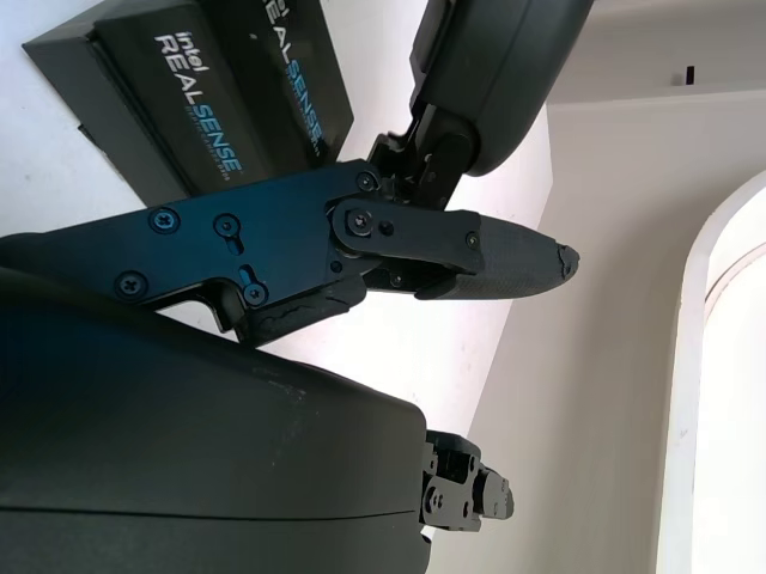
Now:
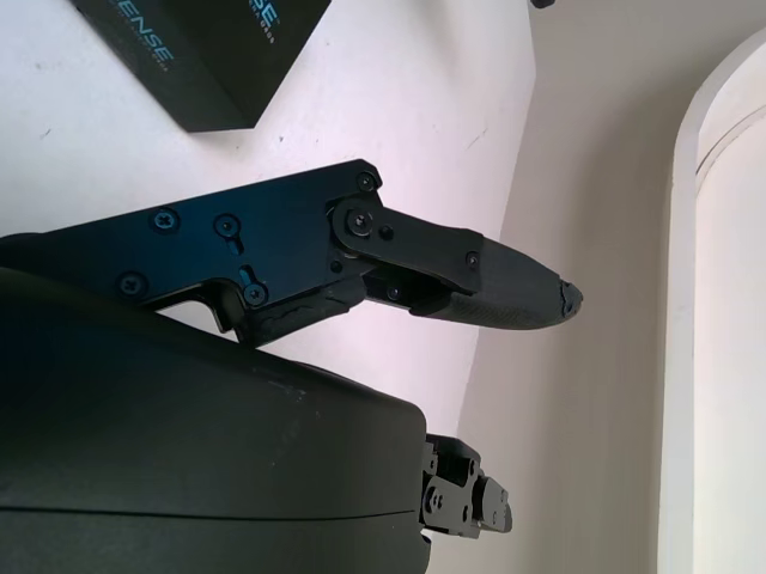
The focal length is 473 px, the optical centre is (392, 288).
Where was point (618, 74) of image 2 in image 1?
[634, 191]
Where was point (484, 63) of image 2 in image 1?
[500, 172]
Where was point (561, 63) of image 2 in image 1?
[580, 175]
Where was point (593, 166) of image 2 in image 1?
[604, 276]
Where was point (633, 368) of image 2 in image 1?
[633, 494]
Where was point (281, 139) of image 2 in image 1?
hidden
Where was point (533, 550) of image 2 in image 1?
out of view
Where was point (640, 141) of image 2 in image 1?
[653, 257]
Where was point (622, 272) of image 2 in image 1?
[628, 387]
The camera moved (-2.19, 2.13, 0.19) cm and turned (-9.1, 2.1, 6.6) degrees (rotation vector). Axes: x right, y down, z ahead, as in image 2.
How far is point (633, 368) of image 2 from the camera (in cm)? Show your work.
Match in image 1: (633, 494)
Lens distortion: small
Without the rotation = (633, 494) rotated by (9.1, -2.1, -6.6) degrees = (617, 382)
Disparity in x = 617 − 633 = -16 px
Pixels from centre = 617 − 392 = 225 px
Depth = (focal length × move right − pixels from centre × move ahead) ÷ disparity = (473 × (-2.19) − 225 × 0.19) ÷ (-16) = (-1035.87 − 42.75) ÷ (-16) = -1078.62 ÷ (-16) = 67.4 cm
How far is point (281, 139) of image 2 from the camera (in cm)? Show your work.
Match in image 1: hidden, so can't triangulate
Depth ≈ 29.0 cm
